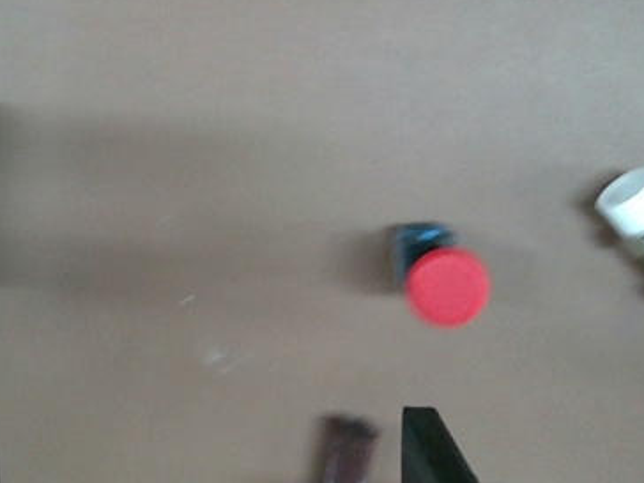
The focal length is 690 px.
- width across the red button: 1.6 in
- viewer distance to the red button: 13.2 in
